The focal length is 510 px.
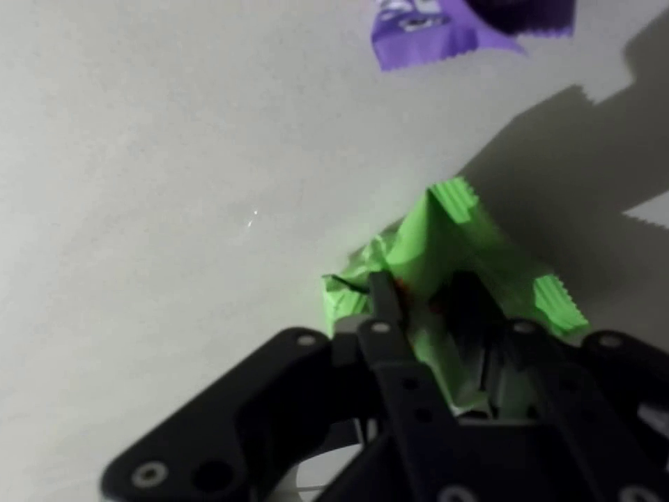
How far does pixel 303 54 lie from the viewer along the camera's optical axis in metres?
0.140

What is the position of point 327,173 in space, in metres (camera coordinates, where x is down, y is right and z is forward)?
(-0.025, -0.002, 0.164)

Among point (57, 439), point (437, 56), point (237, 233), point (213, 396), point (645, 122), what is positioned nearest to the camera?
point (213, 396)

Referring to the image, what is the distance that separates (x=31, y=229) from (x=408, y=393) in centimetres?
15.2

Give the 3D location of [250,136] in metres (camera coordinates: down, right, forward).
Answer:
(-0.035, -0.026, 0.156)

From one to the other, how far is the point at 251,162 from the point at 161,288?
7.0 cm

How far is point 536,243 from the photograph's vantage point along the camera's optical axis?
183 millimetres

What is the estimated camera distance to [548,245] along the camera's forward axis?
0.602 feet

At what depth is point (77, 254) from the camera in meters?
0.187

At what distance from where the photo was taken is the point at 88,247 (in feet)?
0.607

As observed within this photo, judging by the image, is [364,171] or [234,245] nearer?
[364,171]

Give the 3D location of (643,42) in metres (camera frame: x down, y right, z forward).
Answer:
(-0.055, 0.082, 0.137)

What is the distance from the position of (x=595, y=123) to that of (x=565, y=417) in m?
0.100

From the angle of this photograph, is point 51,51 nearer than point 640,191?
Yes

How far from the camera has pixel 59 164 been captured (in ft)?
0.533

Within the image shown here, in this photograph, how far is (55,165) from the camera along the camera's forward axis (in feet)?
0.534

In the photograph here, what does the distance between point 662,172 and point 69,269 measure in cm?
20.9

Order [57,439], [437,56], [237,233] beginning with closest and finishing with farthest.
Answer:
[437,56]
[237,233]
[57,439]

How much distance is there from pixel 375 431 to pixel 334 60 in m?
0.097

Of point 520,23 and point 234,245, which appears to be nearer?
point 520,23

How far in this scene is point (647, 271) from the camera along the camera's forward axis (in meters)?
0.191

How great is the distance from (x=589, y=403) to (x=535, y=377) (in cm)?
1.0

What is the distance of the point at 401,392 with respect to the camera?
0.095 meters
